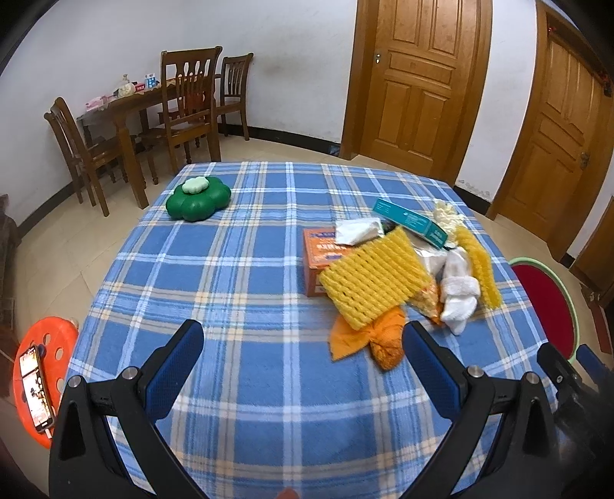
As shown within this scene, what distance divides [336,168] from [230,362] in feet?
1.25

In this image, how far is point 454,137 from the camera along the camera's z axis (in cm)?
143.7

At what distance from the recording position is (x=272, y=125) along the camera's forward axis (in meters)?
2.03

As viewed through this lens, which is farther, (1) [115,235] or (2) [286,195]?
(1) [115,235]

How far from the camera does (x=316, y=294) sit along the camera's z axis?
217 mm

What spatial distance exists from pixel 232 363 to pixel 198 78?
1490mm

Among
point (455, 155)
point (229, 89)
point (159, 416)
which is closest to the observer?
point (159, 416)

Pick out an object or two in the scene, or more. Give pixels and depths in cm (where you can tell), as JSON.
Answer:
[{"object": "teal carton", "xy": [411, 221], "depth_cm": 23.2}, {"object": "crumpled white paper", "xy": [359, 230], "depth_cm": 20.5}, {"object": "yellow foam net", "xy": [374, 284]}, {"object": "green flower-shaped container", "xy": [198, 200], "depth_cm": 28.4}, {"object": "orange stool", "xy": [44, 346]}, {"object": "blue plaid tablecloth", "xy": [238, 269], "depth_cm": 23.9}]

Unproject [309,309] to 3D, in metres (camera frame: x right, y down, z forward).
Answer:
(0.005, 0.051, 0.210)

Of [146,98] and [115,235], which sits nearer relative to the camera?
[146,98]

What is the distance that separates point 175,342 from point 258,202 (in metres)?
0.27

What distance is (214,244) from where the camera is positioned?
0.26m

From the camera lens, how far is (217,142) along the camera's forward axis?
1.55 m

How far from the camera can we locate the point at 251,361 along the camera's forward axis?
0.563 feet

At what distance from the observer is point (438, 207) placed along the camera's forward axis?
0.28 meters

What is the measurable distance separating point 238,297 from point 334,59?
1.96 m

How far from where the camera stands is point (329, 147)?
1905 millimetres

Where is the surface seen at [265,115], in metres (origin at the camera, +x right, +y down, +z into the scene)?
(-0.372, -1.340, 1.981)
